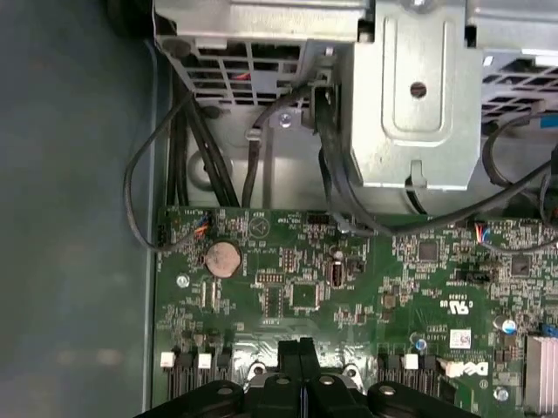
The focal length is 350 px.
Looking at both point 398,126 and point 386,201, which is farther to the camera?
point 386,201

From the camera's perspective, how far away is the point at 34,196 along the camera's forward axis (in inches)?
4.00

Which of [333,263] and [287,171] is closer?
[333,263]

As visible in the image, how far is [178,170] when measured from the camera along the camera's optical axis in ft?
0.72

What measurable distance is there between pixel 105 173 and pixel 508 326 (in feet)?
0.76

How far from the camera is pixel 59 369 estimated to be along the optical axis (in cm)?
11.6

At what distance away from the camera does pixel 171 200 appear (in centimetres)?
21.3

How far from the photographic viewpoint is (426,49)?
0.410 feet

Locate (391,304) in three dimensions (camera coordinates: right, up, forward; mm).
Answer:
(68, -55, 206)

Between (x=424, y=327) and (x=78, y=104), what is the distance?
212mm

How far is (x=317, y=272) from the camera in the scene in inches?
8.14

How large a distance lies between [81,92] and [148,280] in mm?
110

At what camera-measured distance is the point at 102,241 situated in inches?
5.64

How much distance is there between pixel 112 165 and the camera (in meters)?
0.15

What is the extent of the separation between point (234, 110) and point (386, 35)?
0.12 m

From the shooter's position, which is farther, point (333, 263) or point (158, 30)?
point (333, 263)

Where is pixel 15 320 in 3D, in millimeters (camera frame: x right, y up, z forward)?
(-72, -30, 94)

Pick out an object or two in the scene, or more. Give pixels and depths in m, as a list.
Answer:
- grey drive cage [418, 96]: 0.126 m
- green board [306, 287]: 0.207 m
